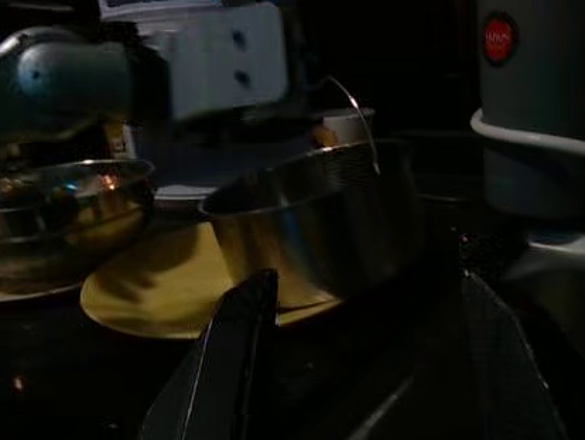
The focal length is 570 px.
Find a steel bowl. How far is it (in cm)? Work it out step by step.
Location: (338, 225)
Opposite edges: (227, 261), (416, 193)
Apparent size = √((416 - 227)² + (261 - 193)²) = 201 px
Actual size ≈ 12.9 cm
Distance = focal length × actual size / apparent size = 570 × 12.9 / 201 = 36.6 cm
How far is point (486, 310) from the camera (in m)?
0.097
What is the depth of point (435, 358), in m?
0.374
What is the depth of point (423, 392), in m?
0.352
